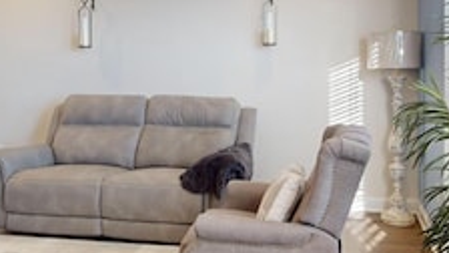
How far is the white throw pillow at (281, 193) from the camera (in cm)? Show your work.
Edge pixels: (295, 166), (270, 221)
Physical span: about 30.0 cm
Span in the image = sqrt((295 - 270)^2 + (221 - 166)^2) = 60 px
Focal length: about 480 px
Depth = focal length * physical span / span in the image = 480 * 30.0 / 60 = 240.0 cm
